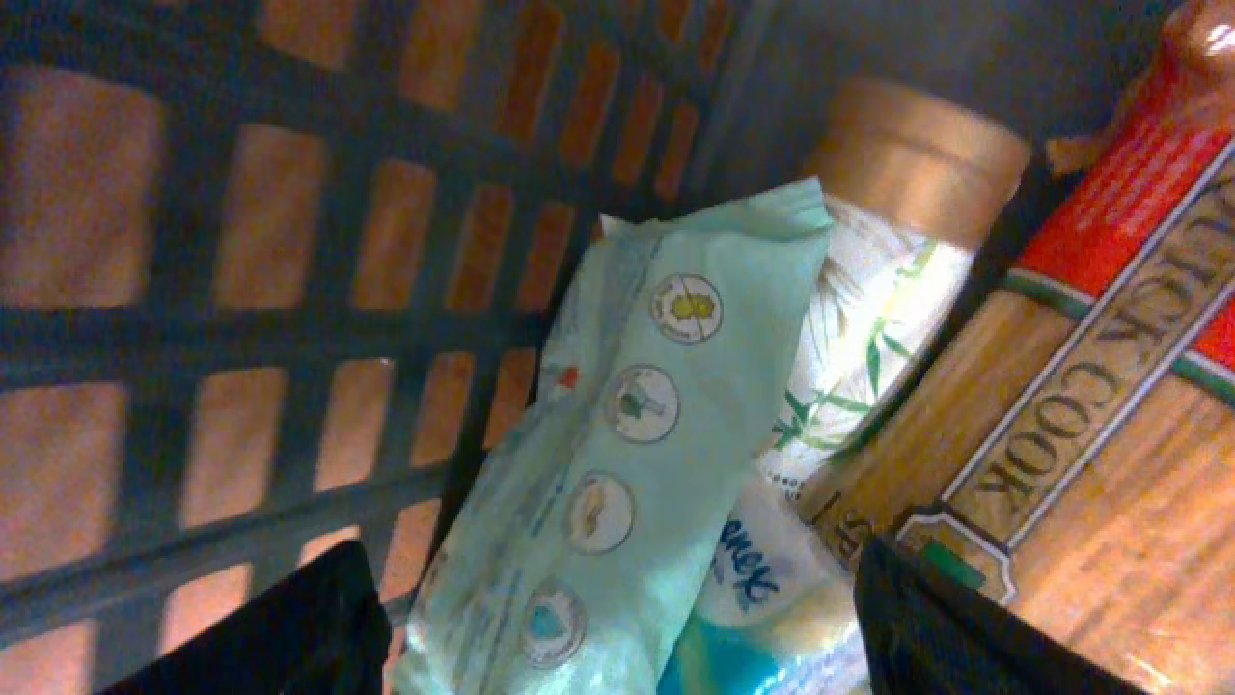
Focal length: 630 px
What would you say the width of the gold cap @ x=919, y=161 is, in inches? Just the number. 1.1
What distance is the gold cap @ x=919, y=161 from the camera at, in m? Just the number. 0.135
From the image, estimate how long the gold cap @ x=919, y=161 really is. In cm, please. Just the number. 4.3
